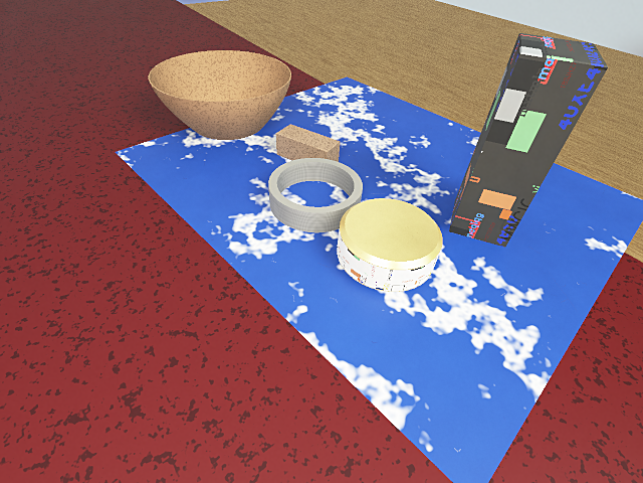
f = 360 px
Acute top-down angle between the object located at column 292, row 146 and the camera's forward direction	61°
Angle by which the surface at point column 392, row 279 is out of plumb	0°
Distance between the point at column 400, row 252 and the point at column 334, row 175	14 cm
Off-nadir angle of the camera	46°
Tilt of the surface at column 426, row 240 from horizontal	0°
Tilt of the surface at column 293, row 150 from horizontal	90°
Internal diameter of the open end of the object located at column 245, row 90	17 cm
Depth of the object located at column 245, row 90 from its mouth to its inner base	6 cm
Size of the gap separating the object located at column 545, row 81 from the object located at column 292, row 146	14 cm
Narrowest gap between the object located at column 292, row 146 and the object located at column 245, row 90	3 cm
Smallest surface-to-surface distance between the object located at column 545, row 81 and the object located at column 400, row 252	3 cm
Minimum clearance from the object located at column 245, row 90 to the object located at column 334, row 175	8 cm
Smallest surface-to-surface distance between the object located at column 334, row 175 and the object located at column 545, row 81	9 cm
